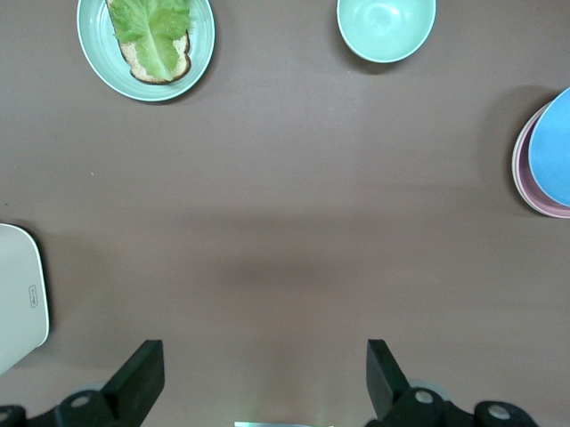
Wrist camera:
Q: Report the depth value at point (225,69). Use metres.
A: around 0.530 metres
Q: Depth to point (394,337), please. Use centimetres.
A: around 62.5 centimetres
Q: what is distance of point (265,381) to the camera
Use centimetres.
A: around 64.7 centimetres
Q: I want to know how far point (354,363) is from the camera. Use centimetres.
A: around 63.7 centimetres
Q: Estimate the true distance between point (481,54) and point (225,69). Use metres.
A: around 0.392 metres
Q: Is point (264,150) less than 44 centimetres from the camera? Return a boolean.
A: false
